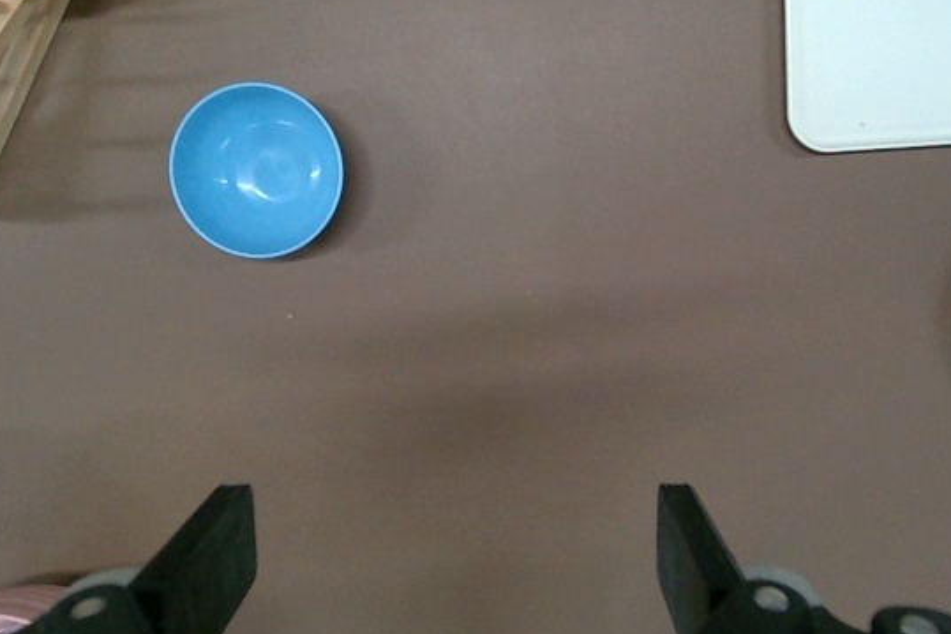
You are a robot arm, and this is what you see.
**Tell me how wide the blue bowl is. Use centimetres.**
13.0

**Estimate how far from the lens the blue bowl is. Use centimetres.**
55.8

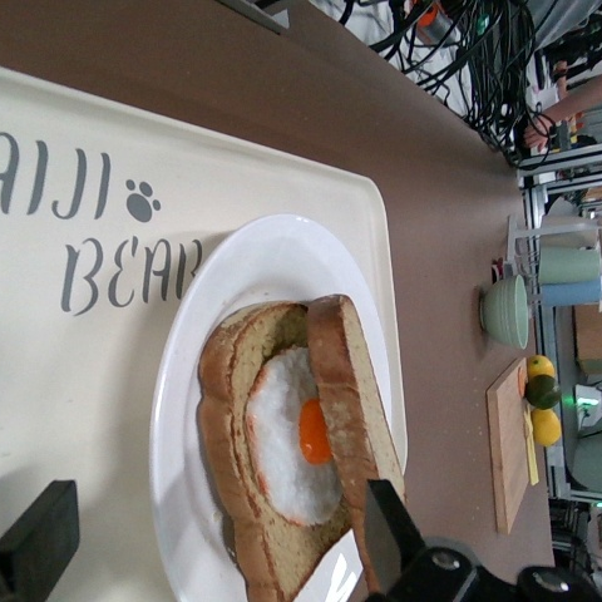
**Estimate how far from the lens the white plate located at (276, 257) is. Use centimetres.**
26.9

